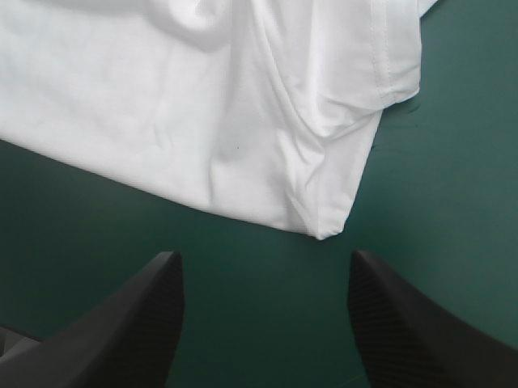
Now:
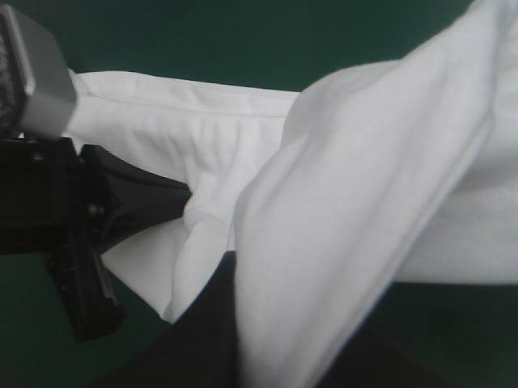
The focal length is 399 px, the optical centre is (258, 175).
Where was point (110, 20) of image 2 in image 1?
out of view
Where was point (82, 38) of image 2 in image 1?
out of view
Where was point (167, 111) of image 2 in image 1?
out of view
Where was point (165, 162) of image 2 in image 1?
out of view
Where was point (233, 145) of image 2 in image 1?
out of view
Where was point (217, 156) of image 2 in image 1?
out of view
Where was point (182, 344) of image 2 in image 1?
on the gripper
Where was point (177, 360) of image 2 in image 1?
on the gripper
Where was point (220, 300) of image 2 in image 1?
on the gripper
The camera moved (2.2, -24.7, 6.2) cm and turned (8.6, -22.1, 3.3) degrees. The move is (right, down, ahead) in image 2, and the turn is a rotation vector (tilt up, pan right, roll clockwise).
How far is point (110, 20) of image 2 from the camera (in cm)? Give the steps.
In image 1: out of view, so can't triangulate
Depth by eye ≈ 39.5 cm
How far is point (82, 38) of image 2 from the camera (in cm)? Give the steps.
In image 1: out of view, so can't triangulate
Depth by eye ≈ 42.4 cm
